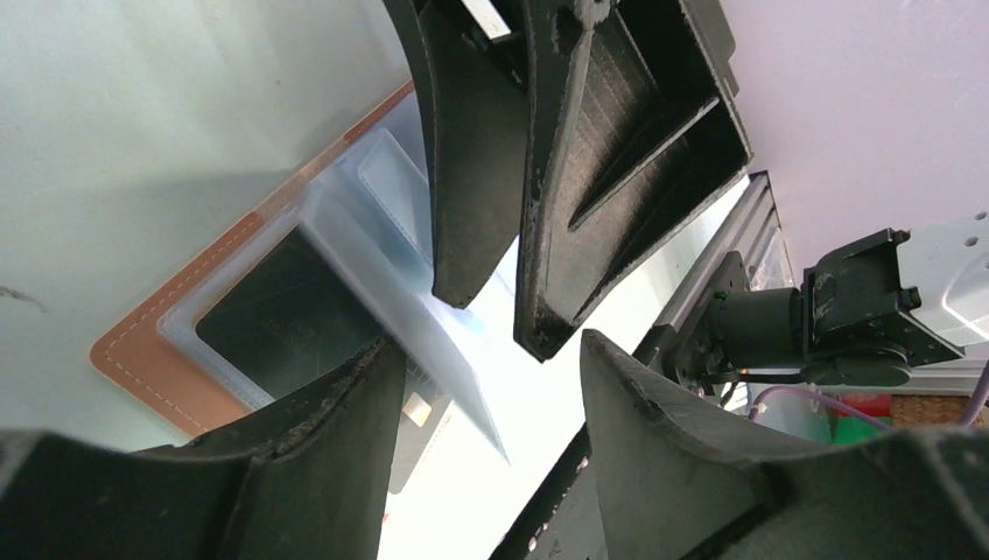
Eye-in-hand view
Looking at the gripper, is the short dark scratch off to its left or its right?
left
What is the fingertip distance to the black VIP card at (289, 323)? Answer in m. Leave out the unit.
0.061
